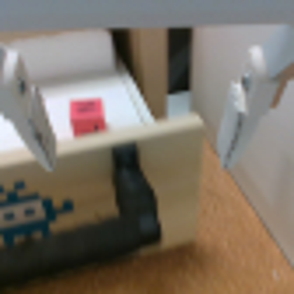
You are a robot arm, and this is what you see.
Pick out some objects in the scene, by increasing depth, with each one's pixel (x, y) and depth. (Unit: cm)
- wooden drawer: [169, 148], 32.8 cm
- red block: [85, 117], 38.5 cm

